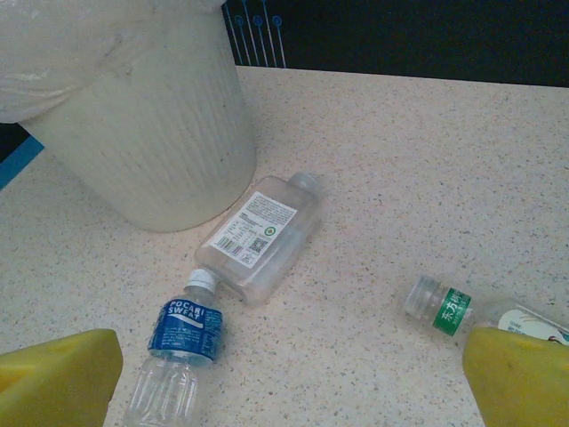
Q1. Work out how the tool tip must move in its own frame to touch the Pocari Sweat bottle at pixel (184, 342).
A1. left by 9.3 cm, down by 16.7 cm, forward by 16.2 cm

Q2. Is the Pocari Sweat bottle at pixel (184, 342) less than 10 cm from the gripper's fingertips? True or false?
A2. false

